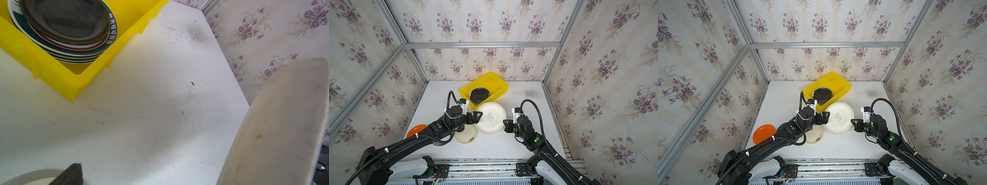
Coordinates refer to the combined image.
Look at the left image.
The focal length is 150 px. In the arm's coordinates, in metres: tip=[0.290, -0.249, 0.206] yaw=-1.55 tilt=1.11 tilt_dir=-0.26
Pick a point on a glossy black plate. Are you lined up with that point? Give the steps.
Glossy black plate: pixel (63, 10)
Where the gripper would land, going straight down: (93, 182)
Error right in the picture: about -0.122 m
Error up in the picture: about 0.276 m
Picture right, in the arm's axes = (cos(yaw), sin(yaw)) = (cos(-1.55), sin(-1.55)) = (0.021, -1.000)
Picture up, in the arm's axes = (-sin(yaw), cos(yaw)) = (1.000, 0.021)
Move = error right * picture right + error up * picture up = -0.122 * (0.021, -1.000) + 0.276 * (1.000, 0.021) = (0.273, 0.128) m
Target = tip + move = (0.290, -0.249) + (0.273, 0.128) = (0.563, -0.121) m
Length of the move = sqrt(0.273^2 + 0.128^2) = 0.302 m
Lined up (within 0.02 m)? 0.302 >= 0.02, so no
